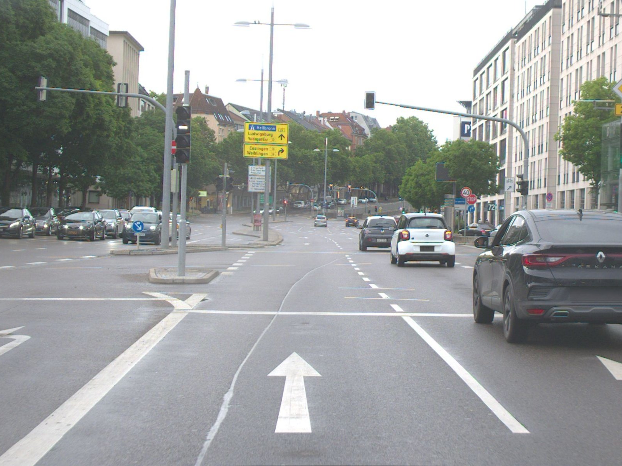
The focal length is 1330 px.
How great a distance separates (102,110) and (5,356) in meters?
65.5

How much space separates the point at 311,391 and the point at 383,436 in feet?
7.14

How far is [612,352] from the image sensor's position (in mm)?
14910

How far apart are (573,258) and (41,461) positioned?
7.55 m

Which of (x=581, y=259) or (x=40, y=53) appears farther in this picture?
(x=40, y=53)

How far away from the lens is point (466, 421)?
9907 millimetres

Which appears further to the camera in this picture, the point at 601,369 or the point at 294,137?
the point at 294,137

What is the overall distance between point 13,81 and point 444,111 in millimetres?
27497

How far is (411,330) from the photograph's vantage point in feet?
55.3

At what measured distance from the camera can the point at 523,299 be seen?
49.8ft

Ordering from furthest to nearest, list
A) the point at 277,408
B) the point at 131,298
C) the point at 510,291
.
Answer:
the point at 131,298 > the point at 510,291 > the point at 277,408

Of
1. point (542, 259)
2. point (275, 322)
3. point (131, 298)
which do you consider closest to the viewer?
point (542, 259)

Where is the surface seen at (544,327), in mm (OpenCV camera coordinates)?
(2564, 1034, 14585)

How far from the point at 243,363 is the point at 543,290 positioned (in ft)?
11.0

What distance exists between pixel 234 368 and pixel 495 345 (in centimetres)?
371

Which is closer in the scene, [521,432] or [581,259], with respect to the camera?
[521,432]

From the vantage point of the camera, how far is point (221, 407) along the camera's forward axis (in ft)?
34.9

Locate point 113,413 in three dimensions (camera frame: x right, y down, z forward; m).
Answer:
(-1.51, 1.37, 10.22)

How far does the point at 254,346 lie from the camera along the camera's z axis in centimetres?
1511

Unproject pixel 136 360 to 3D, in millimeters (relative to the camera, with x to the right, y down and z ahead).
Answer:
(-1764, 1282, 13482)

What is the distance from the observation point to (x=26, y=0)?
74.4 meters

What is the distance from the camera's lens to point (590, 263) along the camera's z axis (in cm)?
1419

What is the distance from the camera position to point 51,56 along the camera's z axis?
2860 inches
